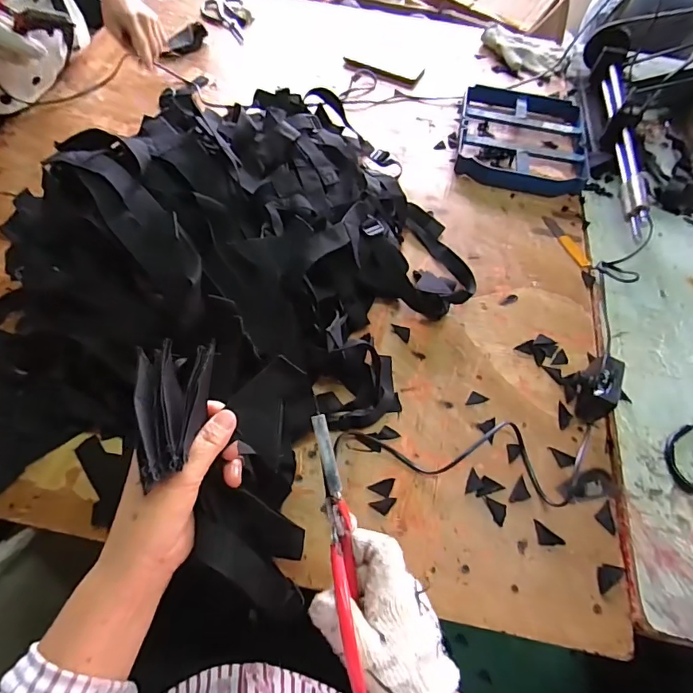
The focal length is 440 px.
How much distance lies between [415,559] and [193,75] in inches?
36.27

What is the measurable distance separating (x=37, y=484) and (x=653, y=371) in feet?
2.396

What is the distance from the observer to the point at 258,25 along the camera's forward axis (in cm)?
96.6

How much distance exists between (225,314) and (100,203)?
157mm

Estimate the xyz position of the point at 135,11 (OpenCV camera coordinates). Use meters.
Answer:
(-0.324, -0.514, 0.682)

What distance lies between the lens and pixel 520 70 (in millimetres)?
922

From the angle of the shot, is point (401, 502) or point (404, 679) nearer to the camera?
point (404, 679)

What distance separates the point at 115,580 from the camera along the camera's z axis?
0.933 feet

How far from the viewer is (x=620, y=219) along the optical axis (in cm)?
69.1

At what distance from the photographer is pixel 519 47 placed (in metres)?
0.936

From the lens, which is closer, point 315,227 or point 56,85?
point 315,227

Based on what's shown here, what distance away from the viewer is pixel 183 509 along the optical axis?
0.306 meters

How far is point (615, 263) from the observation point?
0.652 meters

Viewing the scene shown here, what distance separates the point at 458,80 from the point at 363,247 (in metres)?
0.568

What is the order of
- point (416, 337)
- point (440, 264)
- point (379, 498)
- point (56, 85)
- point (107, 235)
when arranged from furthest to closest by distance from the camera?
point (56, 85)
point (440, 264)
point (416, 337)
point (379, 498)
point (107, 235)

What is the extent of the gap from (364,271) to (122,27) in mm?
553

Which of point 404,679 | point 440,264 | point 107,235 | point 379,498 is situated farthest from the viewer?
point 440,264

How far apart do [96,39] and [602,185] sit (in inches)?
39.40

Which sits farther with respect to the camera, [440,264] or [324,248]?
[440,264]

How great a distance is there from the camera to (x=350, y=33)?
3.160 feet

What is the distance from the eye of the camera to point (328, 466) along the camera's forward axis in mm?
320

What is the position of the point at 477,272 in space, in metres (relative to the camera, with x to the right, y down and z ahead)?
(0.190, -0.108, 0.646)

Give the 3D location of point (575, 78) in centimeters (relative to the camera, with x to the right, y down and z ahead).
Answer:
(47.4, -55.4, 92.0)
